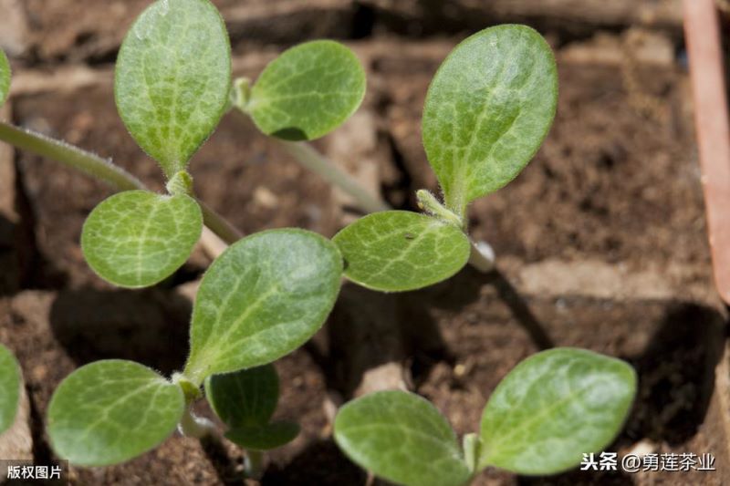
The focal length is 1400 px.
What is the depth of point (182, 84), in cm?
31.1
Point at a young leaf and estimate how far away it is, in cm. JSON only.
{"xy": [488, 111], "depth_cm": 31.1}
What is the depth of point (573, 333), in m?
0.381
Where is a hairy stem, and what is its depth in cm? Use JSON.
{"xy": [319, 165], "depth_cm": 36.9}
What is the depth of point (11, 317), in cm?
37.2
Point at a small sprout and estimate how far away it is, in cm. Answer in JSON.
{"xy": [510, 424], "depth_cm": 29.3}
